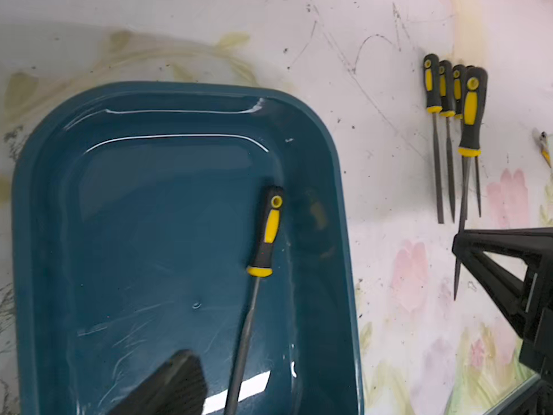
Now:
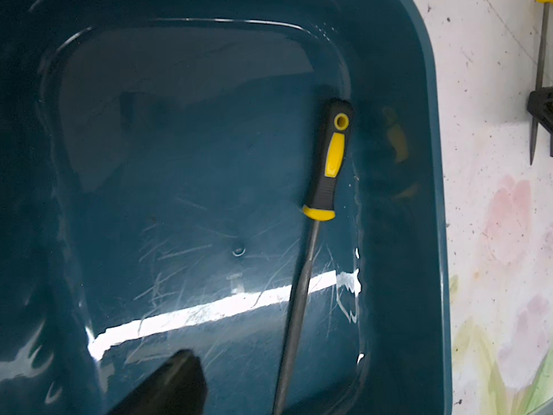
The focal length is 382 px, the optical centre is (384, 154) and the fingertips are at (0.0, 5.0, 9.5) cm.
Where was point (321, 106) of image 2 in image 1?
[261, 191]
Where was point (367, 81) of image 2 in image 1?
[295, 172]
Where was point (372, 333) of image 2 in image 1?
[302, 373]
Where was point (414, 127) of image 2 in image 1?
[329, 205]
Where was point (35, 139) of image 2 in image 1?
[55, 222]
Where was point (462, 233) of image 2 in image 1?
[373, 286]
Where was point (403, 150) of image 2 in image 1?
[322, 221]
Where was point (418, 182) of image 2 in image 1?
[334, 246]
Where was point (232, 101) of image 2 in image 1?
[196, 189]
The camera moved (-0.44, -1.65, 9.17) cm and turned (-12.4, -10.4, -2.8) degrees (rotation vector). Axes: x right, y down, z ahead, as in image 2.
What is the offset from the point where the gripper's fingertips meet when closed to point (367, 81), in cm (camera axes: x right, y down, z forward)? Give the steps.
Same point in image 1: (295, 172)
Lens distortion: small
Without the rotation = (295, 172) rotated by (12.4, 10.4, 2.8) degrees = (367, 86)
Shift in y = 86 - 81 = 5 px, too small to triangulate
Estimated depth ≈ 20.7 cm
Right of the camera ≈ -0.9 cm
Down from the camera ≈ -3.7 cm
From the fingertips = (right, down, depth) - fingertips = (-0.9, -3.7, 20.7) - (0.0, 5.0, 9.5) = (-0.9, -8.7, 11.2) cm
Is that point where the fingertips would close? no
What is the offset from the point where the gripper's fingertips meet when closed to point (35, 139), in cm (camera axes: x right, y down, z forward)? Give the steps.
Same point in image 1: (55, 222)
Lens distortion: small
Without the rotation = (55, 222) rotated by (12.4, 10.4, 2.8) degrees = (162, 123)
Shift in x = 162 - 35 = 127 px
Pixels from centre = 162 - 384 = -222 px
Depth = (focal length * move right - pixels from centre * move ahead) / shift = (382 * (-0.44) - (-222) * 9.17) / 127 = (-168.08 - (-2035.74)) / 127 = 1867.66 / 127 = 14.7 cm
Right of the camera = (x - centre x) * depth / focal length = (35 - 384) * 14.7 / 382 = -13.4 cm
Down from the camera = (y - centre y) * depth / focal length = (139 - 154) * 14.7 / 382 = -0.6 cm
From the fingertips = (right, down, depth) - fingertips = (-13.4, -0.6, 14.7) - (0.0, 5.0, 9.5) = (-13.4, -5.6, 5.2) cm
Is that point where the fingertips would close? no
